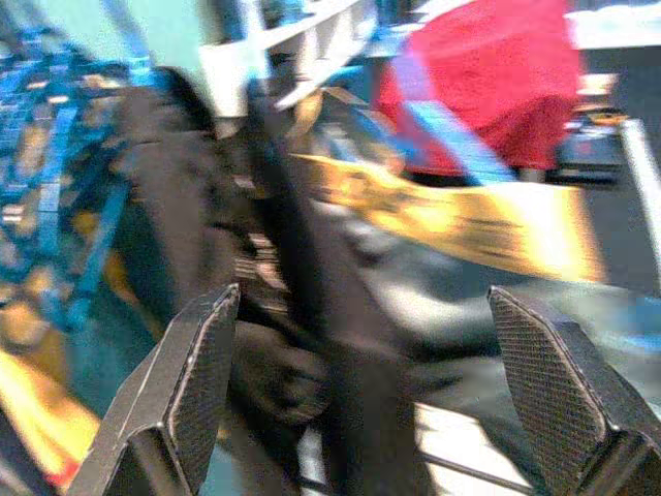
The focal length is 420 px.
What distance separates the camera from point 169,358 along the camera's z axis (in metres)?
0.078

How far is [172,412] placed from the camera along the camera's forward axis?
0.069 meters

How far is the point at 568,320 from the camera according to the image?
0.089 meters

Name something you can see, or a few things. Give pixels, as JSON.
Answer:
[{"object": "yellow-trimmed cloth", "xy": [454, 212]}]

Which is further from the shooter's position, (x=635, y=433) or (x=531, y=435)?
(x=531, y=435)

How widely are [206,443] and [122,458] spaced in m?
0.022

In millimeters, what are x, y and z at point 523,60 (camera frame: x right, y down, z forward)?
(445, -419, 944)

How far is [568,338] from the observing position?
0.271 ft

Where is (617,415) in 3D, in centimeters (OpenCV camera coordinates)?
(4.7, 2.8, 6.8)

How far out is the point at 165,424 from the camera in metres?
0.067

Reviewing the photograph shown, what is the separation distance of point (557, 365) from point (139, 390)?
0.078 metres

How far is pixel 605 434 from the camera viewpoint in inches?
2.63

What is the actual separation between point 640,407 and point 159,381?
0.083 m

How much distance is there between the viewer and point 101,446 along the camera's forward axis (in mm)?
66

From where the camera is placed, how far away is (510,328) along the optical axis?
100 millimetres

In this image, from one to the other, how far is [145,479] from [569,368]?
0.077 meters

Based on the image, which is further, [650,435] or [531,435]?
[531,435]
